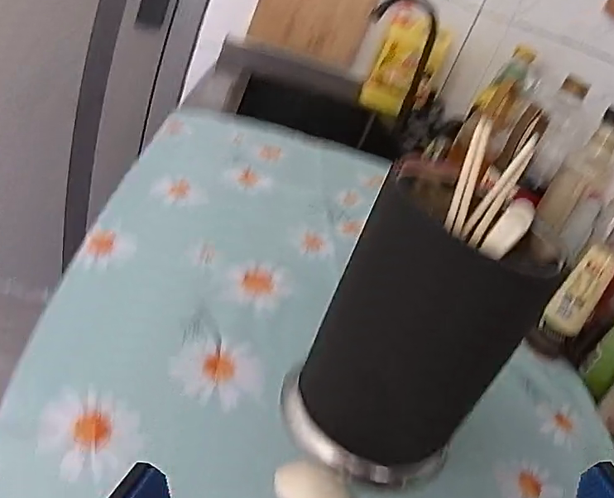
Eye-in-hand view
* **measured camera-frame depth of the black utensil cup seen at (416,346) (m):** 0.236
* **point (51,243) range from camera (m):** 1.394
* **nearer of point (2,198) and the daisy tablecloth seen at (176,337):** daisy tablecloth seen at (176,337)
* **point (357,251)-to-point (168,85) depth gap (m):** 0.916
